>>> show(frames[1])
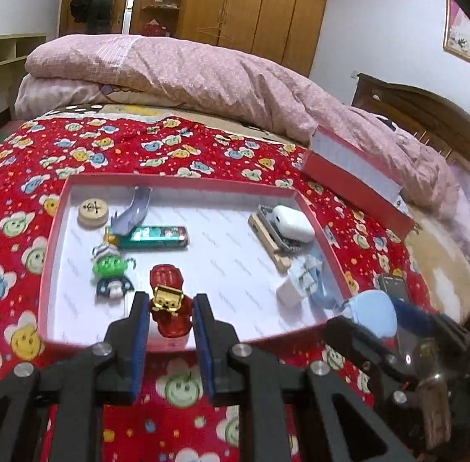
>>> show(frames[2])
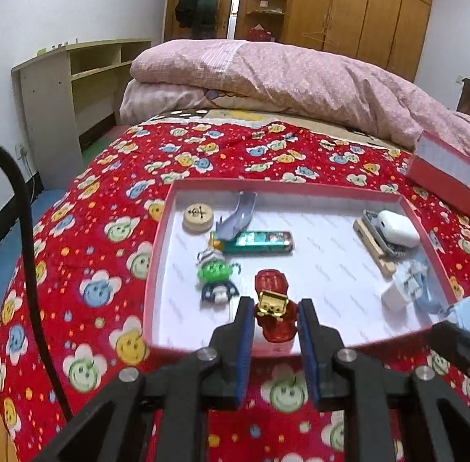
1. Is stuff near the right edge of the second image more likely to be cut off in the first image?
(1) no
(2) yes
1
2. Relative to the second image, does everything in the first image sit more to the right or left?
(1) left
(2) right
1
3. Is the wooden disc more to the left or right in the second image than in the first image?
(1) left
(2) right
2
